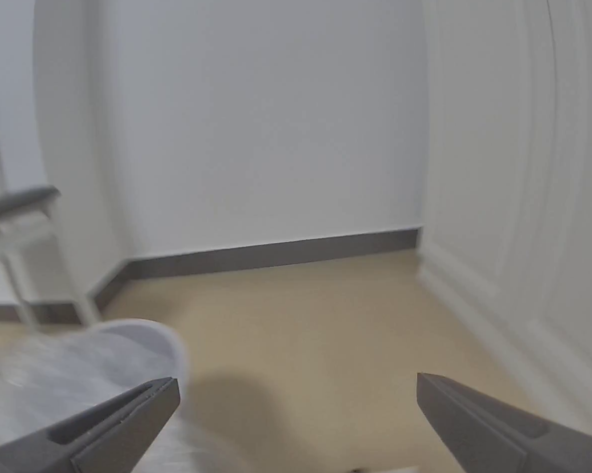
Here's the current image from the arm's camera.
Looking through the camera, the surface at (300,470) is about 12.0 inches away.
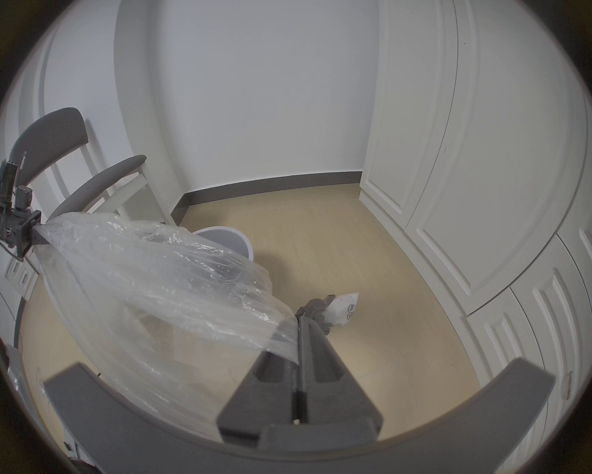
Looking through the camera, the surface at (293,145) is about 32.3 inches away.
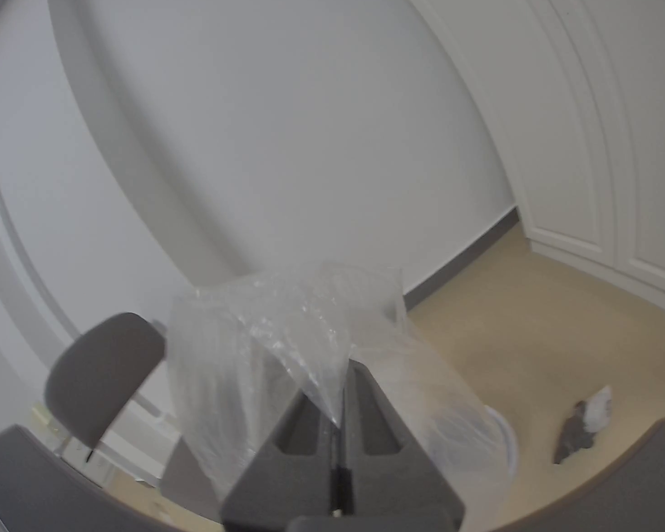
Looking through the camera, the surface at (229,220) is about 32.6 inches away.
